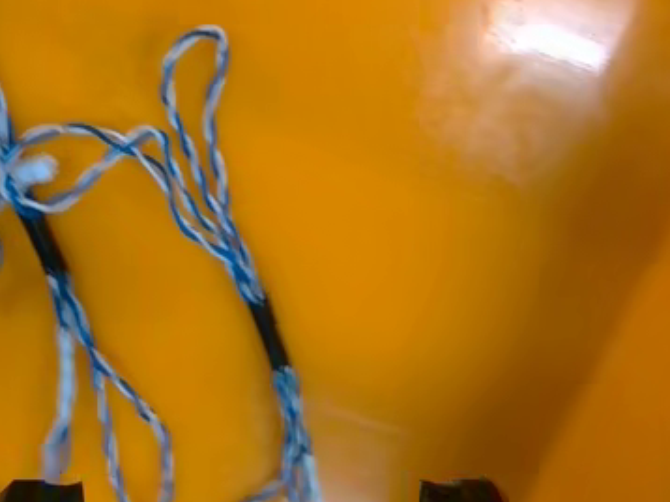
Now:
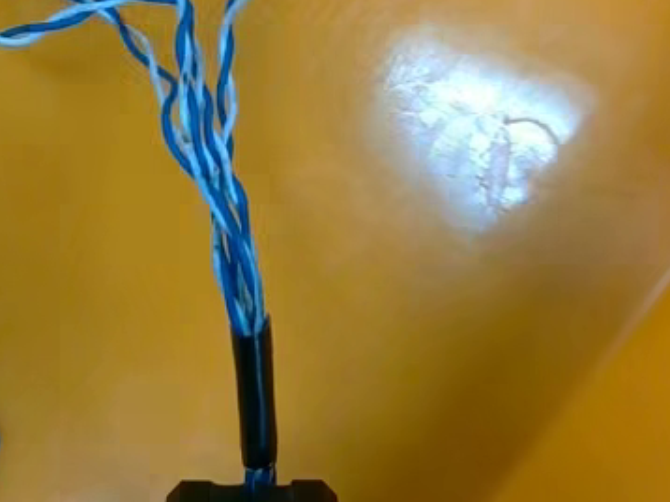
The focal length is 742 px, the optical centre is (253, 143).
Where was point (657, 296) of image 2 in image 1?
out of view
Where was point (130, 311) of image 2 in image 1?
[240, 322]
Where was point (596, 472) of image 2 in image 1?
[650, 375]
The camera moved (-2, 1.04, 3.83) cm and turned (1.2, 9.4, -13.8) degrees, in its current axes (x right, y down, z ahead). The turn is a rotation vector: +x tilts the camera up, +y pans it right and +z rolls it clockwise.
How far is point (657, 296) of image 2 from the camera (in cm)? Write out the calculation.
Same point in image 1: out of view, so can't triangulate
Estimated depth ≈ 15.6 cm
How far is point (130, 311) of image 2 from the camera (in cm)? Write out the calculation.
Same point in image 1: (240, 322)
Lens distortion: small
With the camera's turn undone = (240, 322) rotated by (-1.2, -9.4, 13.8) degrees = (72, 319)
Disparity in x = 72 − 130 = -58 px
Pixels from centre = 72 − 253 = -181 px
Depth = (focal length × move right − pixels from centre × move ahead) ÷ disparity = (742 × (-2) − (-181) × 3.83) ÷ (-58) = (-1484 − (-693.23)) ÷ (-58) = -790.77 ÷ (-58) = 13.6 cm
